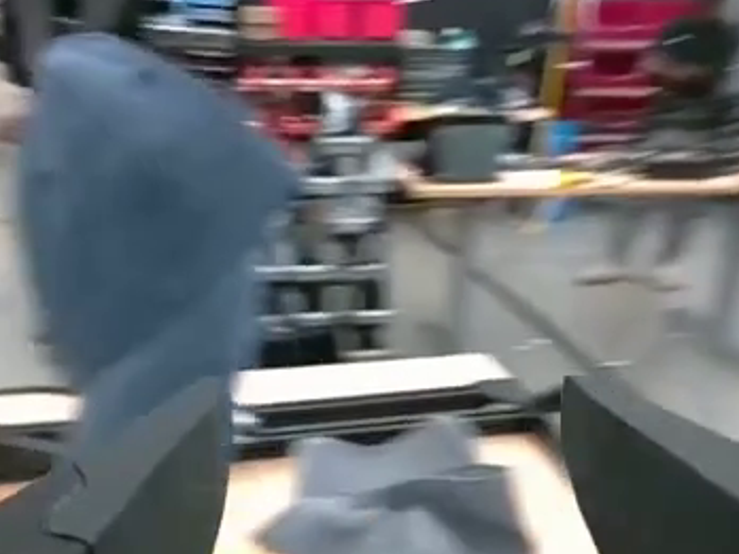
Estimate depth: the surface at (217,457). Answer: About 9.2 centimeters.
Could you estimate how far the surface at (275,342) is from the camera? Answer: Looks like 238.7 centimeters.
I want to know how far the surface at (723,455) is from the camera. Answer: It's about 7.7 centimeters away.
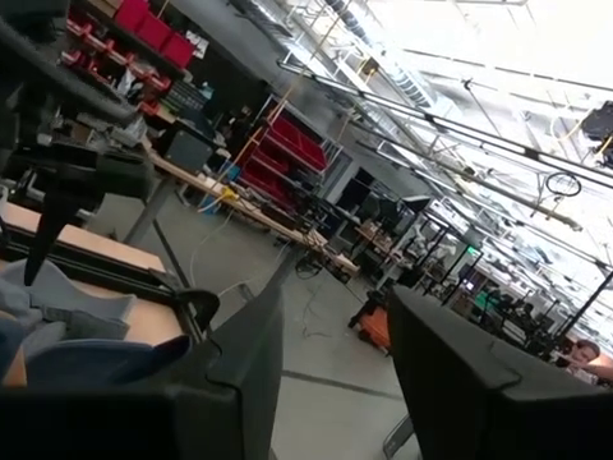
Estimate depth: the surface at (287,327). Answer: About 340.8 centimeters.
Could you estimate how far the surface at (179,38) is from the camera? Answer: Looks like 201.1 centimeters.
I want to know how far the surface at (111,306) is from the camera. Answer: It's about 54.5 centimeters away.
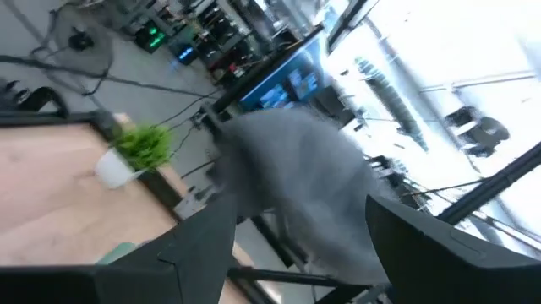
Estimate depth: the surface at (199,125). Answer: About 119.0 centimeters.
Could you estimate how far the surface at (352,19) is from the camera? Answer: Looks like 287.0 centimeters.
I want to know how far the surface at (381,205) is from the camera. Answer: It's about 9.3 centimeters away.
